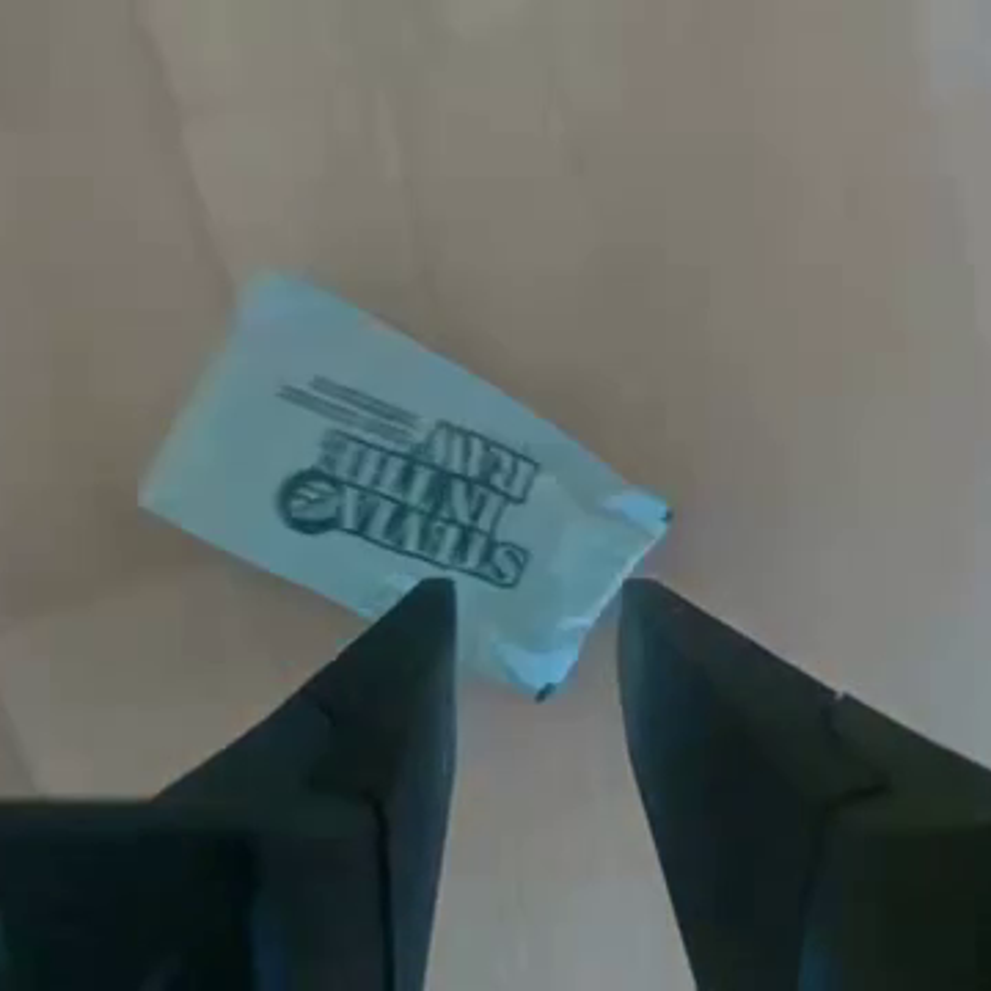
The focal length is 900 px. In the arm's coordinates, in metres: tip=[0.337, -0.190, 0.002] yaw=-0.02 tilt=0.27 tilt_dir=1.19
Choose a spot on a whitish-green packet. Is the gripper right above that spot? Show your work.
Whitish-green packet: at (395, 518)
Spot straight below the gripper: (516, 625)
Gap right in the image ≈ -0.015 m
Gap up in the image ≈ 0.015 m
Image right, in the arm's axes = (cos(yaw), sin(yaw)) = (cos(-0.02), sin(-0.02)) = (1.000, -0.020)
Image up, in the arm's axes = (-sin(yaw), cos(yaw)) = (0.020, 1.000)
Move = gap right * image right + gap up * image up = -0.015 * (1.000, -0.020) + 0.015 * (0.020, 1.000) = (-0.015, 0.015) m
New position = tip + move = (0.337, -0.190) + (-0.015, 0.015) = (0.322, -0.175) m
Length of the move = sqrt((-0.015)^2 + 0.015^2) = 0.021 m
Lined up (within 0.02 m)? 0.021 >= 0.02, so no
